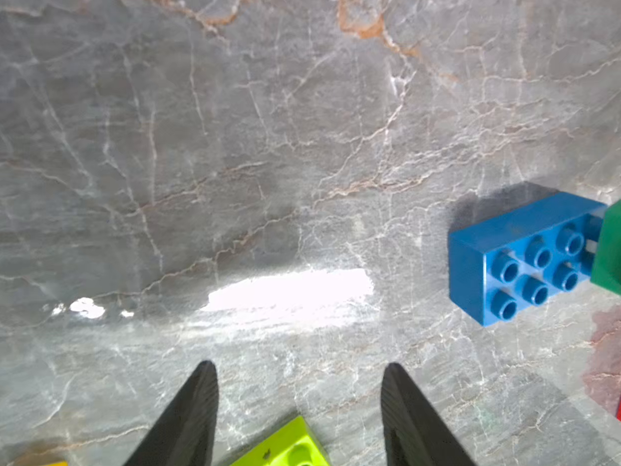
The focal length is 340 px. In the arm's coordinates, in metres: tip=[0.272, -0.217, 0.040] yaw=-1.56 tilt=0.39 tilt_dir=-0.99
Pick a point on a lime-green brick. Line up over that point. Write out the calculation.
Lime-green brick: at (275, 462)
Going straight down, the gripper lands at: (267, 318)
Gap right in the image ≈ -0.001 m
Gap up in the image ≈ -0.054 m
Image right, in the arm's axes = (cos(yaw), sin(yaw)) = (cos(-1.56), sin(-1.56)) = (0.011, -1.000)
Image up, in the arm's axes = (-sin(yaw), cos(yaw)) = (1.000, 0.011)
Move = gap right × image right + gap up × image up = -0.001 × (0.011, -1.000) + (-0.054) × (1.000, 0.011) = (-0.054, 0.000) m
Goal = tip + move = (0.272, -0.217) + (-0.054, 0.000) = (0.218, -0.217) m
Length of the move = √((-0.054)² + 0.000²) = 0.054 m
Already lined up (within 0.02 m)? 0.054 ≥ 0.02, so no
